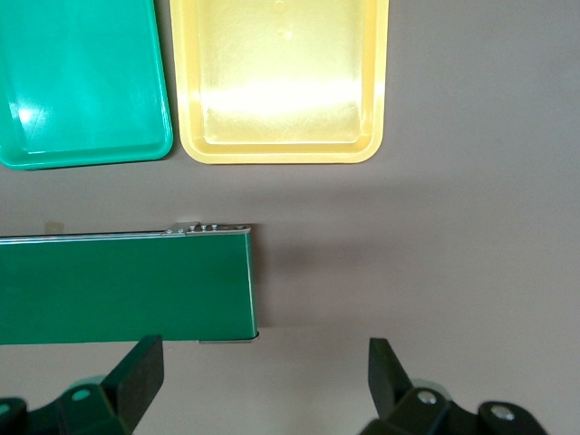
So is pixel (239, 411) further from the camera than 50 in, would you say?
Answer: No
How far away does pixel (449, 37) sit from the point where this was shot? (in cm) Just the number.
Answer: 44.5
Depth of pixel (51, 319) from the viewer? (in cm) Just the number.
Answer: 48.1
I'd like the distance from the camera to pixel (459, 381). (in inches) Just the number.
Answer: 22.0
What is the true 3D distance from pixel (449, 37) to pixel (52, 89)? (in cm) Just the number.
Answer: 53.7
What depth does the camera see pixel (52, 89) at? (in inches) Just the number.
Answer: 18.9
